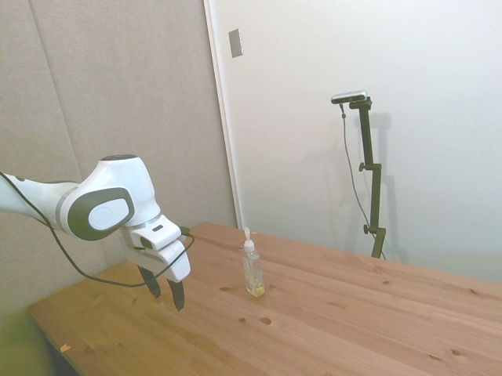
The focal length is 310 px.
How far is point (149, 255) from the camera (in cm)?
64.4
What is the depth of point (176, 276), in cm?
59.9
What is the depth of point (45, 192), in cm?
56.6
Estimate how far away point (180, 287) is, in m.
0.659
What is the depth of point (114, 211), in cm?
53.5
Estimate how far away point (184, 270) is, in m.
0.610
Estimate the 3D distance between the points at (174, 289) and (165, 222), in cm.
14.5
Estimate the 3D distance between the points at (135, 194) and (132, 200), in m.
0.015
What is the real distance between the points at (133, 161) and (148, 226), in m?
0.129
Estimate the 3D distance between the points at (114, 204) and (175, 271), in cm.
17.0
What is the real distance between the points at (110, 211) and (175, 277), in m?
0.178
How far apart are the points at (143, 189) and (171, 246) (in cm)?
12.1
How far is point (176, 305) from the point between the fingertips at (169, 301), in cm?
4.9
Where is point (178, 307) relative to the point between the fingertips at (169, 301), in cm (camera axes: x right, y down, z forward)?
3.1, -0.1, -3.9
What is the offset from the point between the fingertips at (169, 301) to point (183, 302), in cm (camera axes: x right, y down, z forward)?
4.0, -0.7, -2.8
